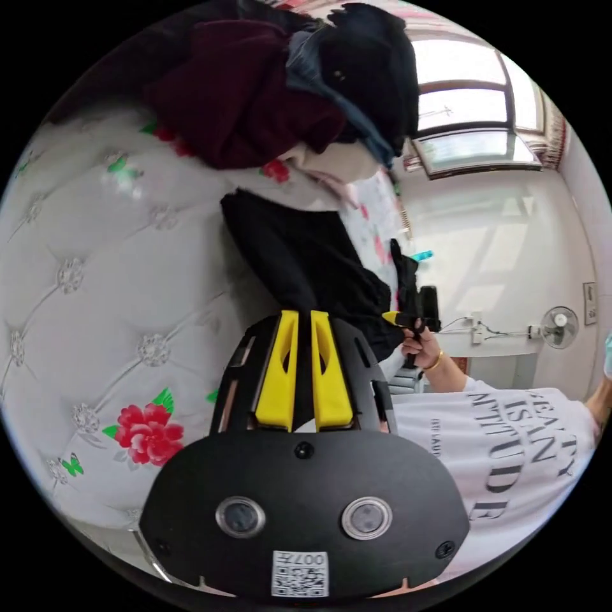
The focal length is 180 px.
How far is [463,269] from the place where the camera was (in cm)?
164.2

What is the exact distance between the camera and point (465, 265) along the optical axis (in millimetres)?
1628
